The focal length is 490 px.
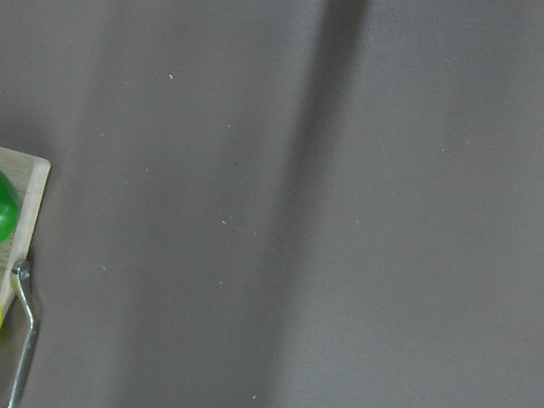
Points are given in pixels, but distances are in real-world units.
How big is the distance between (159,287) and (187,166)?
0.239 feet

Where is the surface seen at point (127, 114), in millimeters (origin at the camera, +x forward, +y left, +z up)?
(291, 86, 54)

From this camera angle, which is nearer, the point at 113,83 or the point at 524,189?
the point at 524,189

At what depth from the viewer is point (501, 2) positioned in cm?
27.2

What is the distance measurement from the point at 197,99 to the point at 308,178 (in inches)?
3.18

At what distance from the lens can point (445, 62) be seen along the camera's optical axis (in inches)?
10.80

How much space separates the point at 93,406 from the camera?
292 millimetres

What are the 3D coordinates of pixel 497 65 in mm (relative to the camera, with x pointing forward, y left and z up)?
(272, -129, 79)

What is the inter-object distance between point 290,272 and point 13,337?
0.553 ft

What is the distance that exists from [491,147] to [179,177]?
18.1cm

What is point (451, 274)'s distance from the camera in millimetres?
274

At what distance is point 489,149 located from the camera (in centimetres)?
27.2

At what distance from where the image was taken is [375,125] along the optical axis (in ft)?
0.912

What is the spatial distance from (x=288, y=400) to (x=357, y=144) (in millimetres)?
152

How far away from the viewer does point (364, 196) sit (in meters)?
0.279

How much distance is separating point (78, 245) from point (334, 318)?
0.513 ft

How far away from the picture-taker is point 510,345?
0.892ft

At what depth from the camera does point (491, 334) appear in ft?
0.895

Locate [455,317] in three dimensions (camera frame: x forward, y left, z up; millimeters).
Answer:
(274, -103, -64)

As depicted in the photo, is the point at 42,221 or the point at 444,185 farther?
the point at 42,221
